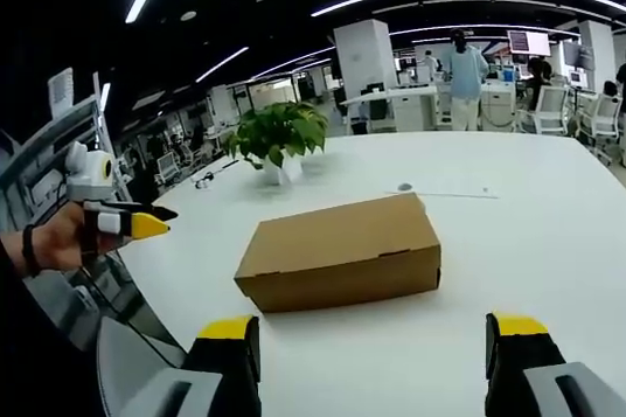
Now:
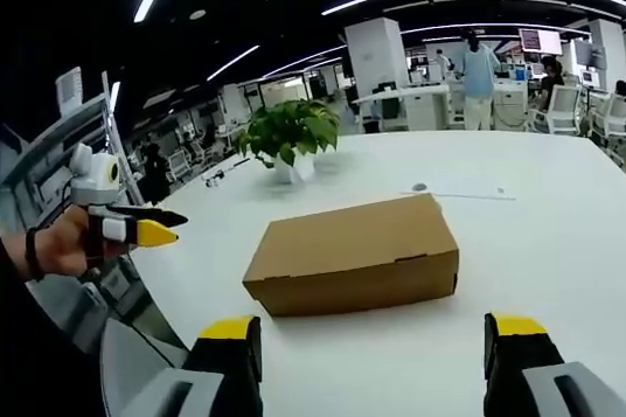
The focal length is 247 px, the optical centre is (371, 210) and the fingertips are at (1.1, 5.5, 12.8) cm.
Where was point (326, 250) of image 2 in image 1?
[314, 247]
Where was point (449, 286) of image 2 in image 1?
[432, 281]
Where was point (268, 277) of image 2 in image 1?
[258, 274]
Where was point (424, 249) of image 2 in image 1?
[407, 245]
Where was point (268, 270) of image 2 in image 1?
[258, 267]
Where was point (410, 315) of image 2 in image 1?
[394, 310]
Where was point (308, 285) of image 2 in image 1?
[297, 281]
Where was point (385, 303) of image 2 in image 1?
[370, 297]
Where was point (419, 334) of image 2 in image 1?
[404, 328]
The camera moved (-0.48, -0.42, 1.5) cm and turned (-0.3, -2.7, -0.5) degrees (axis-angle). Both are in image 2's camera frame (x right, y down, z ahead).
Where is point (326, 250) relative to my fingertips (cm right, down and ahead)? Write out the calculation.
Same point in image 1: (314, 247)
Lens distortion: small
Without the rotation = (314, 247) rotated by (0.3, 2.7, 0.5) degrees = (326, 245)
Shift in y = 245 - 250 = -5 px, too small to triangulate
Depth ≈ 33.4 cm
Right of the camera = (x - centre x) × depth / focal length = (326 - 371) × 33.4 / 247 = -6.1 cm
Down from the camera = (y - centre y) × depth / focal length = (250 - 210) × 33.4 / 247 = 5.4 cm
Offset = (right, down, depth) - fingertips = (-6.1, 5.4, 33.4) - (1.1, 5.5, 12.8) = (-7.2, -0.1, 20.6) cm
Would the fingertips close on that exact spot? no
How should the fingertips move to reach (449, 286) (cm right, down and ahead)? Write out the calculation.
Same point in image 1: (432, 281)
Lens distortion: small
Without the rotation = (432, 281) rotated by (0.3, 2.7, 0.5) degrees = (444, 281)
Shift in x = 444 - 449 = -5 px, too small to triangulate
Depth ≈ 31.9 cm
Right of the camera ≈ 10.8 cm
Down from the camera ≈ 10.5 cm
Offset = (right, down, depth) - fingertips = (10.8, 10.5, 31.9) - (1.1, 5.5, 12.8) = (9.7, 5.0, 19.1) cm
Would the fingertips close on that exact spot? no
